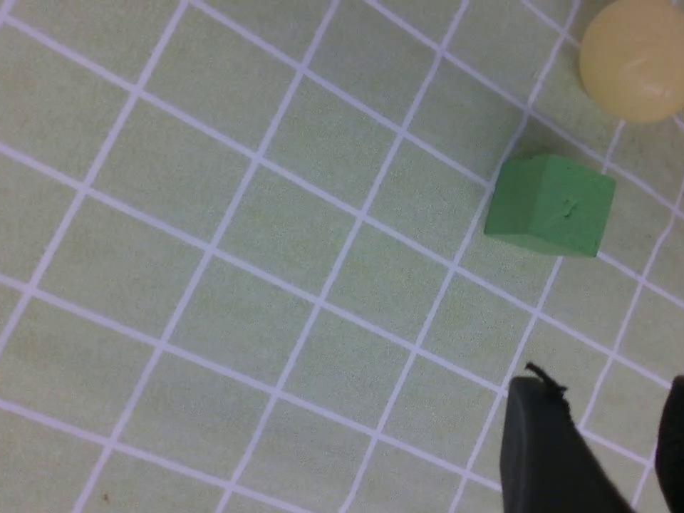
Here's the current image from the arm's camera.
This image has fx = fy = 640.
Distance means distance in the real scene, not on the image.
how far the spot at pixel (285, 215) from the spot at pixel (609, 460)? 7.9 in
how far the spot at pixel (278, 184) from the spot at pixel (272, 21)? 2.4 in
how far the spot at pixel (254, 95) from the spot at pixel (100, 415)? 5.1 in
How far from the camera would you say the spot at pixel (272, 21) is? 9.8 in
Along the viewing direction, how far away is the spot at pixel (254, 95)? 9.7 in
